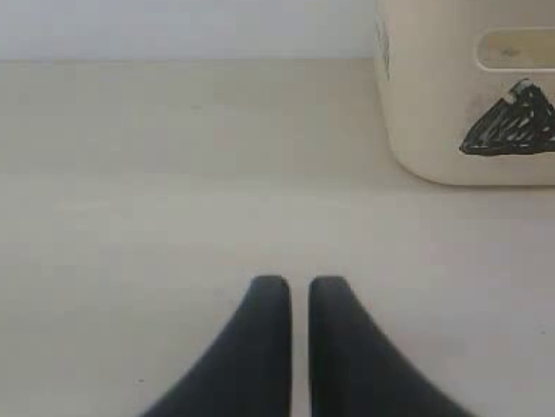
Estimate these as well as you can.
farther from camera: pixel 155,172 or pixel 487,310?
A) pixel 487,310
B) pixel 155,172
B) pixel 155,172
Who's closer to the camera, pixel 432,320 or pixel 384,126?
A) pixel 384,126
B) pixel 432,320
B) pixel 432,320
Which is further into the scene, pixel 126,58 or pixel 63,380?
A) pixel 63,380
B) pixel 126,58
B) pixel 126,58
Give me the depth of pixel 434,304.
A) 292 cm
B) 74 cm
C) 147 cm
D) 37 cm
D) 37 cm
